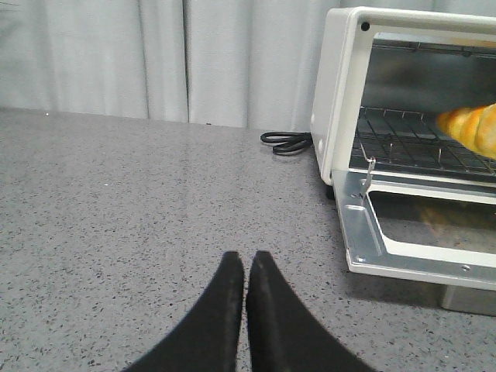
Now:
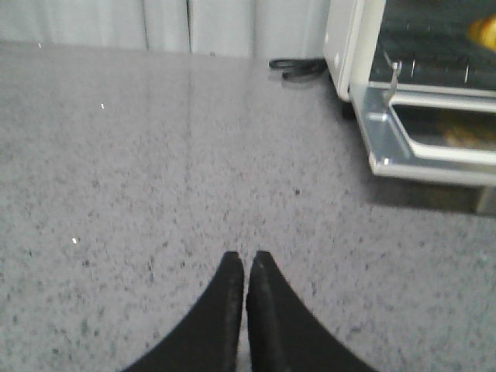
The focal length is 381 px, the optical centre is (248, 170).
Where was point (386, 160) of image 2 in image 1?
[360, 259]
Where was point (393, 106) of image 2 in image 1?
[370, 195]
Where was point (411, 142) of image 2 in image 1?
[385, 239]
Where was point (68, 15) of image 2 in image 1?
[75, 86]
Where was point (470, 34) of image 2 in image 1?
[439, 125]
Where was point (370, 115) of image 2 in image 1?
[348, 207]
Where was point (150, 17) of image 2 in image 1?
[152, 90]
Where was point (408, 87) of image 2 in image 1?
[384, 173]
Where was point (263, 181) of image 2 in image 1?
hidden
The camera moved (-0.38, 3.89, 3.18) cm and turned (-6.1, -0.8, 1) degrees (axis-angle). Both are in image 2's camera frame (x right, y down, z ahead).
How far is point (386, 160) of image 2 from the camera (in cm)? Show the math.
Same point in image 1: (360, 259)
Lens distortion: small
Corrected for the turn = (360, 259) rotated by (6.1, 0.8, -1) degrees = (365, 215)
Shift in y = 215 - 160 = 55 px
Pixels from centre = 215 - 170 = 45 px
Depth = (focal length * move down - pixels from centre * move ahead) / shift = (381 * 3.89 - 45 * 3.18) / 55 = (1482.09 - 143.1) / 55 = 1338.99 / 55 = 24.3 cm
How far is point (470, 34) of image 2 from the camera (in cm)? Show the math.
Same point in image 1: (439, 125)
Lens distortion: small
Corrected for the turn = (439, 125) rotated by (6.1, 0.8, -1) degrees = (448, 79)
Shift in y = 79 - 34 = 45 px
Pixels from centre = 79 - 170 = -91 px
Depth = (focal length * move down - pixels from centre * move ahead) / shift = (381 * 3.89 - (-91) * 3.18) / 45 = (1482.09 - (-289.38)) / 45 = 1771.47 / 45 = 39.4 cm
